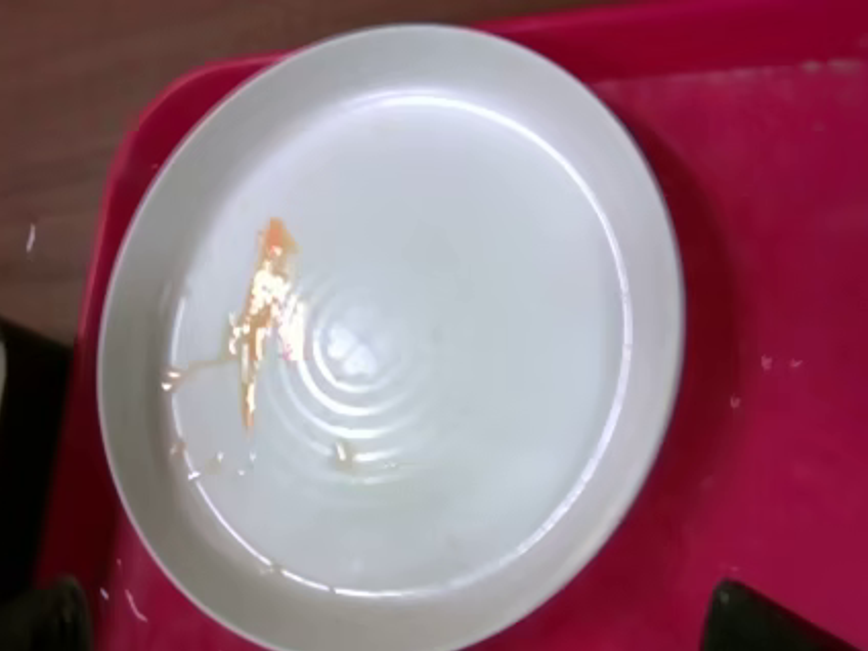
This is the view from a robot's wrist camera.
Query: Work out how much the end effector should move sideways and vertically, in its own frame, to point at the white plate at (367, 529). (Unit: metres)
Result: left by 0.009 metres and down by 0.054 metres
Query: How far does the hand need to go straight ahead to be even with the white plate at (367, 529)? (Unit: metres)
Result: 0.087 metres
